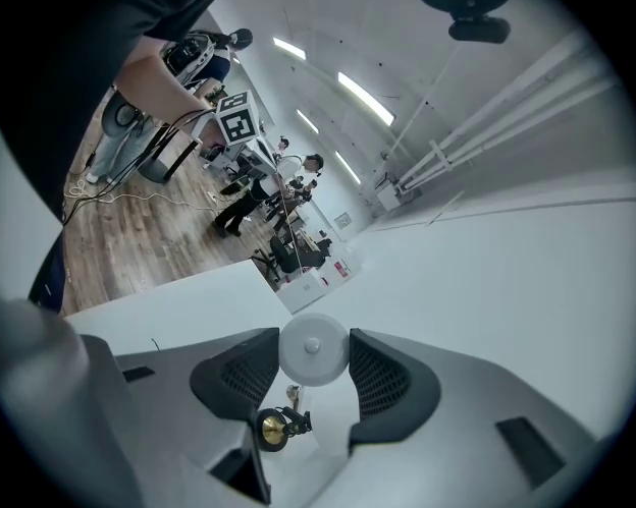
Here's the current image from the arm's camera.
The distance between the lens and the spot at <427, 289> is 61 centimeters.
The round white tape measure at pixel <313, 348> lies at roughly 9 centimeters from the camera.
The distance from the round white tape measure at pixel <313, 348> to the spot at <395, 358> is 5 centimeters.
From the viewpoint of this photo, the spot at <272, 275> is 258 centimeters away.
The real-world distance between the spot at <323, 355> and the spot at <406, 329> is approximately 58 centimeters.
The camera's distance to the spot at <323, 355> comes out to 9 centimeters.
